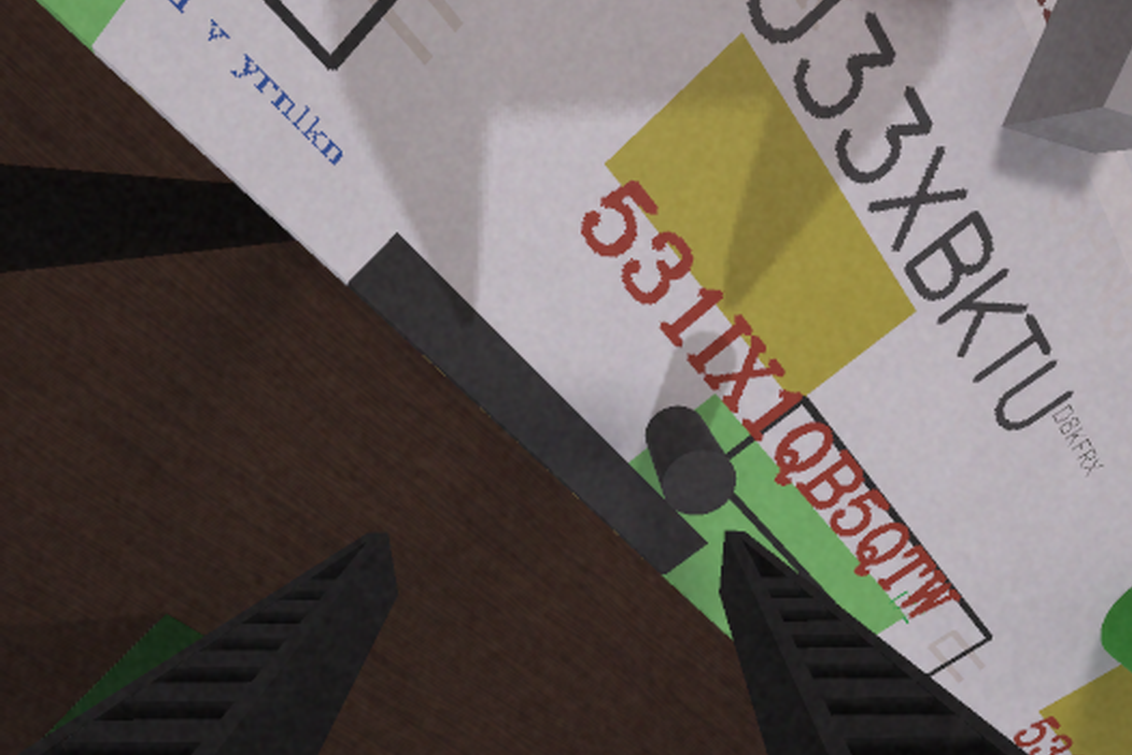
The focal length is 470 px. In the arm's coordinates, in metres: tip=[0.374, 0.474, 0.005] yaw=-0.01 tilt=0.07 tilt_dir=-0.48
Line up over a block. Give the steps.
Block: at (1126, 35)
Spot straight below the gripper: (561, 438)
Gap right in the image ~ 0.143 m
Gap up in the image ~ 0.120 m
Image right, in the arm's axes = (cos(yaw), sin(yaw)) = (cos(-0.01), sin(-0.01)) = (1.000, -0.010)
Image up, in the arm's axes = (-sin(yaw), cos(yaw)) = (0.010, 1.000)
Move = gap right * image right + gap up * image up = 0.143 * (1.000, -0.010) + 0.120 * (0.010, 1.000) = (0.144, 0.119) m
New position = tip + move = (0.374, 0.474) + (0.144, 0.119) = (0.518, 0.593) m
Length of the move = sqrt(0.144**2 + 0.119**2) = 0.187 m
Lined up before moving (within 0.02 m)? 0.187 >= 0.02, so no
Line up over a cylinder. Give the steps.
Cylinder: at (689, 461)
Spot straight below the gripper: (561, 438)
Gap right in the image ~ 0.039 m
Gap up in the image ~ 0.008 m, after correcting for the viewing angle (in raw pixels, the point is below the landing spot)
Image right, in the arm's axes = (cos(yaw), sin(yaw)) = (cos(-0.01), sin(-0.01)) = (1.000, -0.010)
Image up, in the arm's axes = (-sin(yaw), cos(yaw)) = (0.010, 1.000)
Move = gap right * image right + gap up * image up = 0.039 * (1.000, -0.010) + 0.008 * (0.010, 1.000) = (0.039, 0.008) m
New position = tip + move = (0.374, 0.474) + (0.039, 0.008) = (0.413, 0.482) m
Length of the move = sqrt(0.039**2 + 0.008**2) = 0.040 m
Lined up before moving (within 0.02 m)? 0.040 >= 0.02, so no
